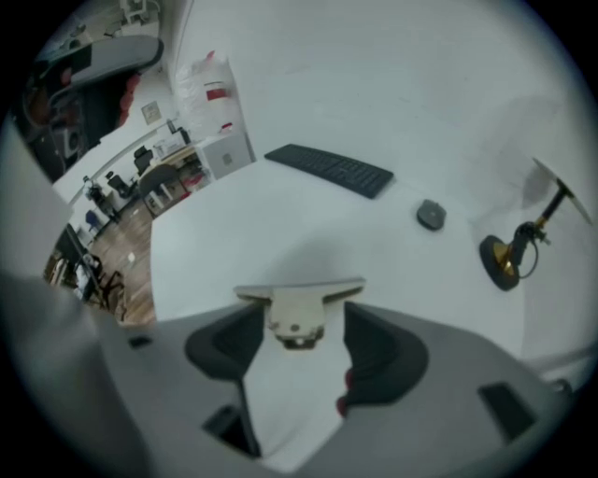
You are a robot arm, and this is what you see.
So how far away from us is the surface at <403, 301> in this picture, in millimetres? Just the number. 155
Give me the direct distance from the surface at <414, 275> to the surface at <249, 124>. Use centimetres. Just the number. 97.7
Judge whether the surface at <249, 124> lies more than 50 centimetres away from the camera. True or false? true
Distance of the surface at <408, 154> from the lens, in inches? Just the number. 10.9
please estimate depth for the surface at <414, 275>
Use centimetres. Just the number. 17.5
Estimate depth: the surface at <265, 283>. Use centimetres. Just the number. 19.2
